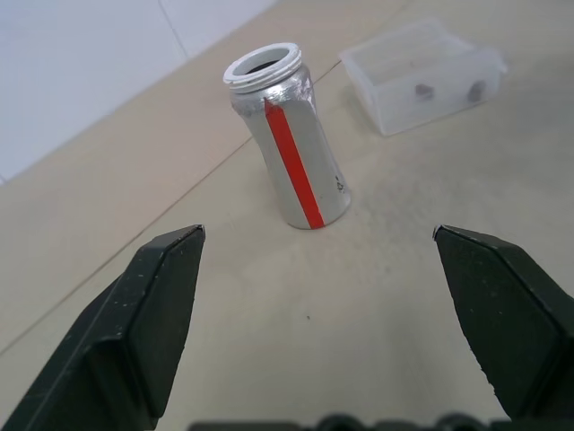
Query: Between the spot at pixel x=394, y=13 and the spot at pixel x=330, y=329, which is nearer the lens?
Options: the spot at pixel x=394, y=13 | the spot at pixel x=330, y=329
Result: the spot at pixel x=330, y=329
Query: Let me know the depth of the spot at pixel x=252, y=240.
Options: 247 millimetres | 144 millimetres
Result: 247 millimetres
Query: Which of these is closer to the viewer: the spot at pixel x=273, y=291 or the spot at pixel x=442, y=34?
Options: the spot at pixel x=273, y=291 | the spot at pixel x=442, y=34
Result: the spot at pixel x=273, y=291
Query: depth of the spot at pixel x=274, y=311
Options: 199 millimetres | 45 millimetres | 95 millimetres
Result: 199 millimetres
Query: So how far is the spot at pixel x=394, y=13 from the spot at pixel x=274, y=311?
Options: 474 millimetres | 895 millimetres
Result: 474 millimetres
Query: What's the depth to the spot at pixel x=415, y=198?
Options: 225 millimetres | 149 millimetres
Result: 225 millimetres
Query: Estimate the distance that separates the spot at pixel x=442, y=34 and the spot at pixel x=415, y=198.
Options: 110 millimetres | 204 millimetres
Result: 204 millimetres
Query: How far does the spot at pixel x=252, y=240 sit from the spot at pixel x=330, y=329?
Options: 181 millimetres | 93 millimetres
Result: 93 millimetres
